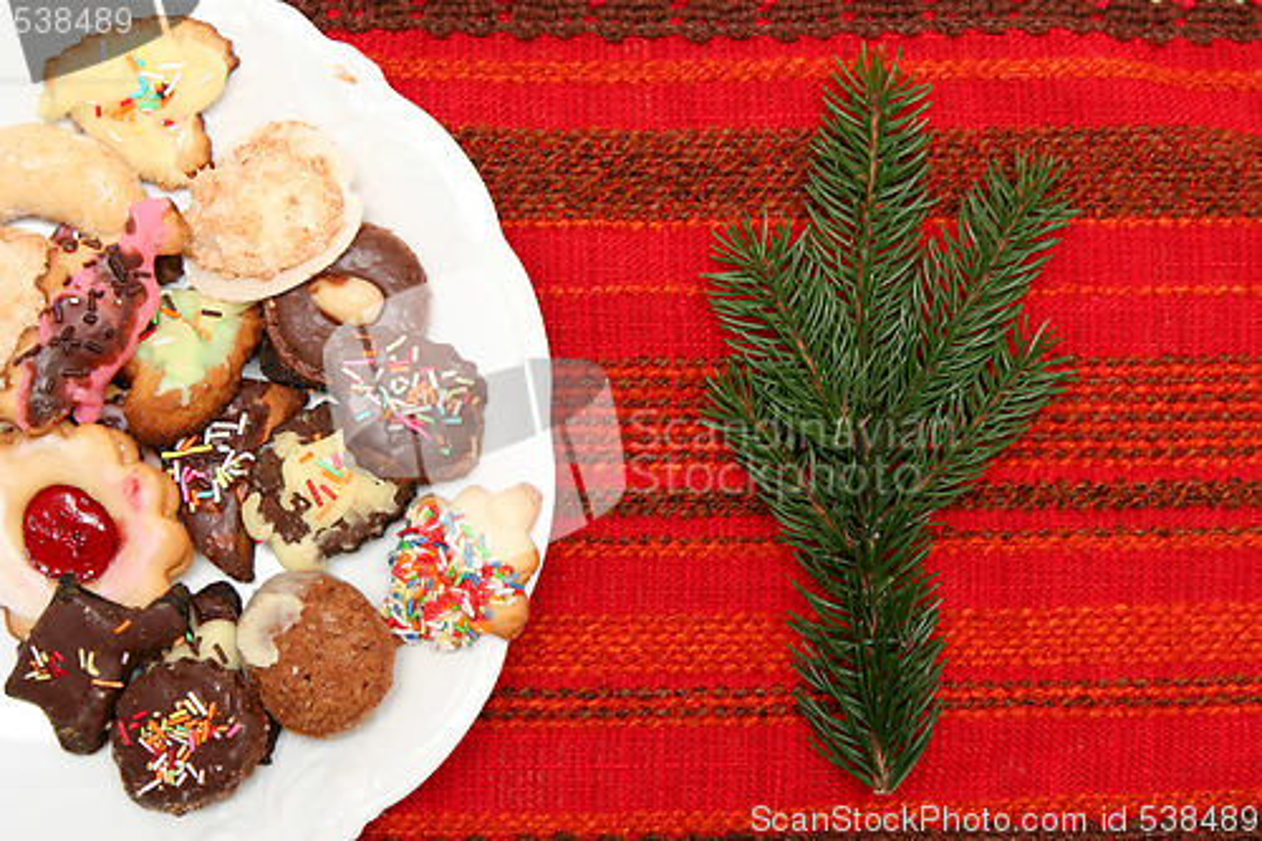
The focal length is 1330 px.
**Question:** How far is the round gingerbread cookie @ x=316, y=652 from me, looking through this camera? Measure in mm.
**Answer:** 365 mm

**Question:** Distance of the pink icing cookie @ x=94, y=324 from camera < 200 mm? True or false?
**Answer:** false

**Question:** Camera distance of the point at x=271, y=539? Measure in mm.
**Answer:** 378 mm

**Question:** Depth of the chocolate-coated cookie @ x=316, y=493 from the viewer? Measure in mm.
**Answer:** 375 mm

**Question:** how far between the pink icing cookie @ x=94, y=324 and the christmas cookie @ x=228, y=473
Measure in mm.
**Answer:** 55 mm

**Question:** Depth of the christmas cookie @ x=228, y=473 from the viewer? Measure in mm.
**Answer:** 381 mm

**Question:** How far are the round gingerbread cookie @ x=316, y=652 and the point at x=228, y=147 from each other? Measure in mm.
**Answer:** 148 mm

